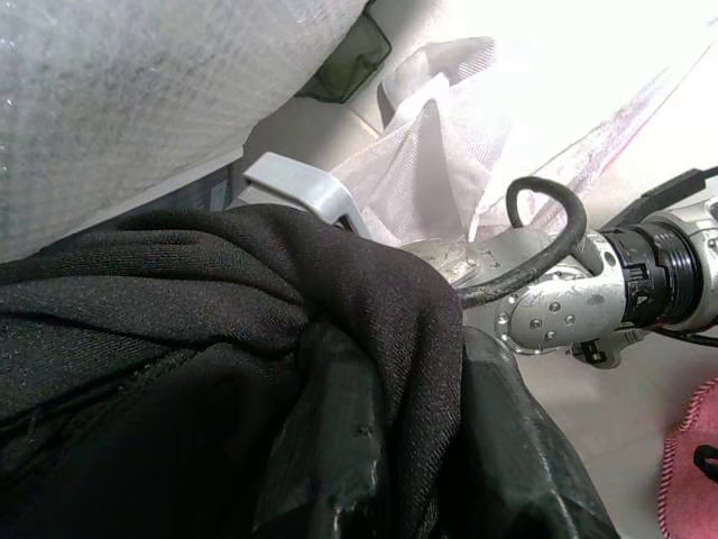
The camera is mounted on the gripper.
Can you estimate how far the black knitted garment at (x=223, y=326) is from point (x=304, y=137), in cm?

Approximately 45.4 cm.

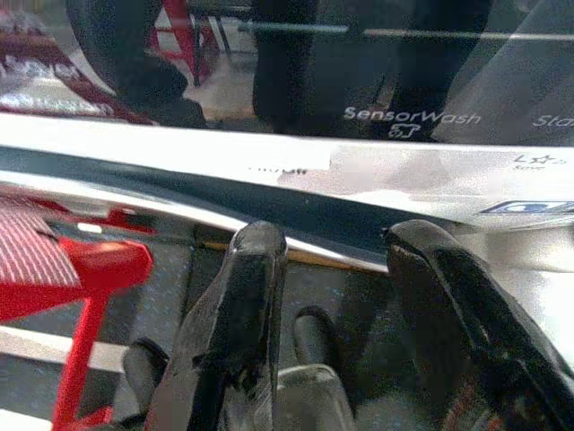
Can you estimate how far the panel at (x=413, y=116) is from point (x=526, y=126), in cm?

Approximately 2.8 cm.

